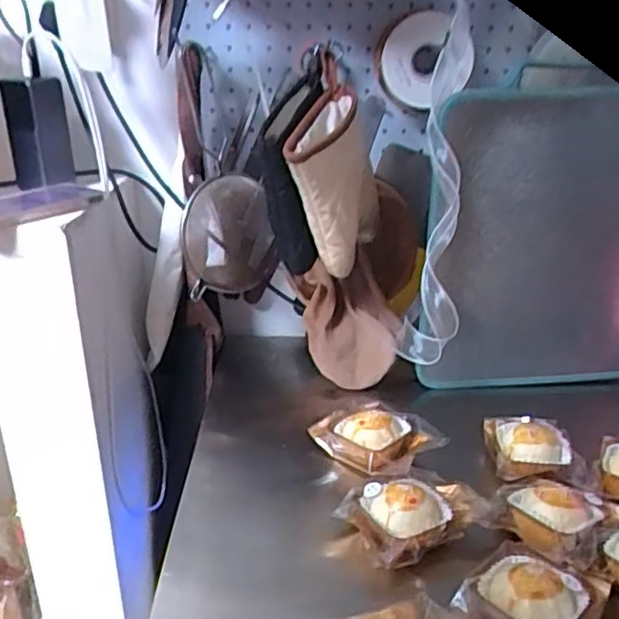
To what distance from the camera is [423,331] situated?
747 mm

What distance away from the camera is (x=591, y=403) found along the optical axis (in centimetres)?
81.0

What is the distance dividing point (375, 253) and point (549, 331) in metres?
0.270

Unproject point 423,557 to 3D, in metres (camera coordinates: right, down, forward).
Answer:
(0.095, 0.207, 0.540)

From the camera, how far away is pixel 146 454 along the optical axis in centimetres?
93.1

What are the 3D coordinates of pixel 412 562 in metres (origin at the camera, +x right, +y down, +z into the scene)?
(0.084, 0.206, 0.525)

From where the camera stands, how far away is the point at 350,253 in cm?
71.3

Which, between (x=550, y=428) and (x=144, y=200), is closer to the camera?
(x=550, y=428)

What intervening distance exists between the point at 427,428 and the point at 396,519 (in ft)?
0.494

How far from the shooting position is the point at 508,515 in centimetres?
54.9

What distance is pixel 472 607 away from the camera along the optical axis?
0.462 meters

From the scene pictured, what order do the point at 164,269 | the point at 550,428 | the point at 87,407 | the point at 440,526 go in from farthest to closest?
the point at 164,269 > the point at 87,407 > the point at 550,428 > the point at 440,526

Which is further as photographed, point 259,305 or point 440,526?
point 259,305

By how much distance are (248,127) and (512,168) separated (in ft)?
1.204

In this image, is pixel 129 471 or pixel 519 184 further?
pixel 129 471

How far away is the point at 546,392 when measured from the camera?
0.819m

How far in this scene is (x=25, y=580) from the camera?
916mm

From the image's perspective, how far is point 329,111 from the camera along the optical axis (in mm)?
687

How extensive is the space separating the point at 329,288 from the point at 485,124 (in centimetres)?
29.2

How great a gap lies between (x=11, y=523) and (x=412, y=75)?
34.87 inches

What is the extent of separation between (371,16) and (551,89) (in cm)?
23.8

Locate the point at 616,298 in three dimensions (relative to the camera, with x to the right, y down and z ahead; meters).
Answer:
(0.357, -0.013, 0.751)

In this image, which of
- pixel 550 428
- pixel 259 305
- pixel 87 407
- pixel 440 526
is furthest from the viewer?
pixel 259 305
